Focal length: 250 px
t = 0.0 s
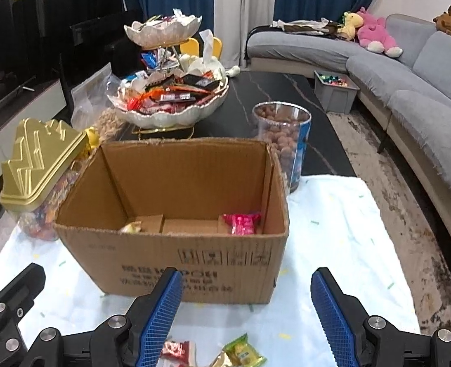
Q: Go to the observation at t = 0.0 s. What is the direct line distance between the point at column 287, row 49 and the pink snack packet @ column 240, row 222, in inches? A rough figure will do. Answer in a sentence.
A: My estimate is 68 inches.
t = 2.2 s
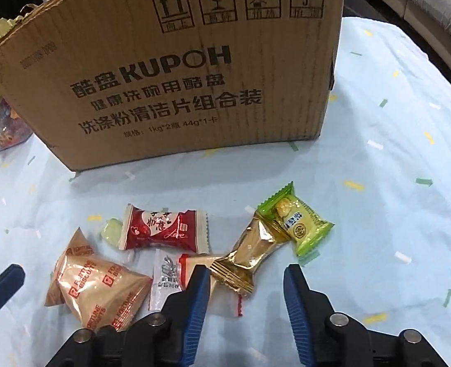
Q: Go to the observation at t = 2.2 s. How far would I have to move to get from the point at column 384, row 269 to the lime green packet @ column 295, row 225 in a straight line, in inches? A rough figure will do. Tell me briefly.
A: Approximately 3 inches.
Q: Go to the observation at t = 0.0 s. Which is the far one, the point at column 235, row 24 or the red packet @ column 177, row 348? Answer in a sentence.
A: The point at column 235, row 24, it's more distant.
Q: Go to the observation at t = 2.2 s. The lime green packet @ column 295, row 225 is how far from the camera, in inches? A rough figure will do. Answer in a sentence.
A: The depth is 6 inches.
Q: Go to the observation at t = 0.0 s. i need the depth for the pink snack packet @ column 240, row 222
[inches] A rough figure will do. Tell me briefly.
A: Estimated at 14 inches.
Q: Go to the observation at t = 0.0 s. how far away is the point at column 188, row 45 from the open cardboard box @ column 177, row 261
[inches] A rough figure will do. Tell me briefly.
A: Roughly 51 inches in a straight line.
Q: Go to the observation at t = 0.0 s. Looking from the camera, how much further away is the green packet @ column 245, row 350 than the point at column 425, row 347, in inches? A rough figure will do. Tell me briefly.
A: Looks like 8 inches.
